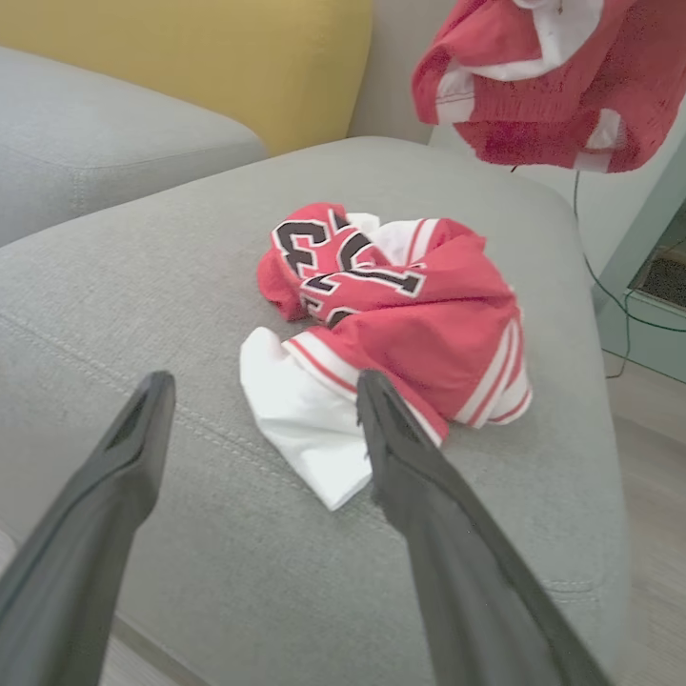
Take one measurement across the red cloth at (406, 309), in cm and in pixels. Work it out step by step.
True size ≈ 17.5 cm
Opposite edges: (273, 247), (524, 365)
Size in pixels = √((524 - 273)² + (365 - 247)²) = 277 px
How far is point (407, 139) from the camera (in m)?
1.156
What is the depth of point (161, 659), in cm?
45.5
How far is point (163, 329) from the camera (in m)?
0.332
